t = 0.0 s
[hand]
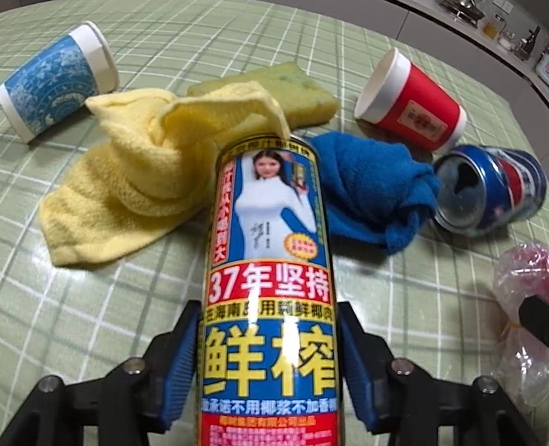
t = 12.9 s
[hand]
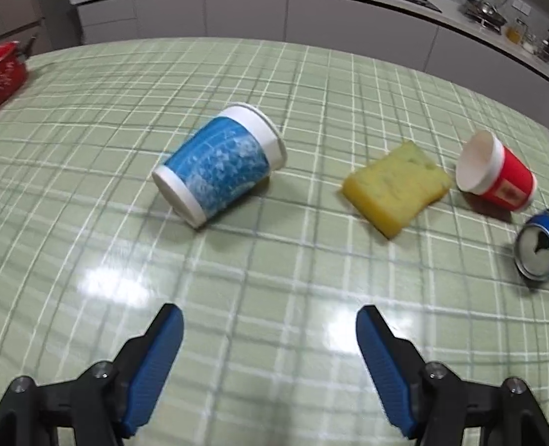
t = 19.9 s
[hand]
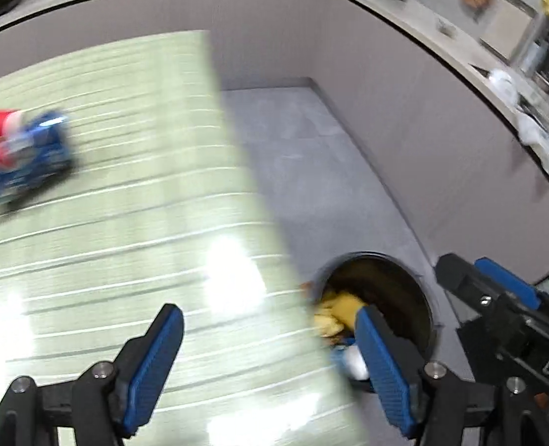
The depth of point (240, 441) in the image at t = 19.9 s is 0.158 m.
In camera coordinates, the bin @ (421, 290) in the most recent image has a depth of 0.483 m.
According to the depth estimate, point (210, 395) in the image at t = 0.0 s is 0.081 m from the camera.
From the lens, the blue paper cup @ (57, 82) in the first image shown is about 0.147 m away.
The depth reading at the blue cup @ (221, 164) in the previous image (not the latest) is 0.201 m.
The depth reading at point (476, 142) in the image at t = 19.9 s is 0.922 m.
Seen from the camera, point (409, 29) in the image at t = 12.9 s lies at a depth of 1.188 m.
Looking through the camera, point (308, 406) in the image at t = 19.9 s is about 0.179 m away.
